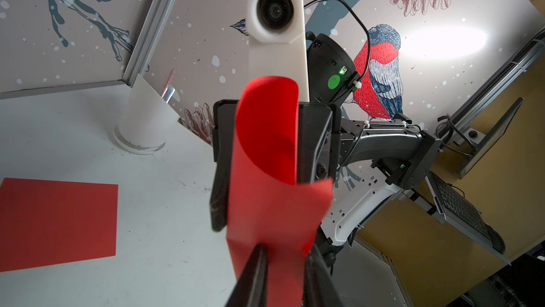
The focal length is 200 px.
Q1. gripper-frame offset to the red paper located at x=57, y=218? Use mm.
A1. Left by 370 mm / down by 170 mm / forward by 175 mm.

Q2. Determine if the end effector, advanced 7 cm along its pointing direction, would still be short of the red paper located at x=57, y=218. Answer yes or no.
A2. Yes.

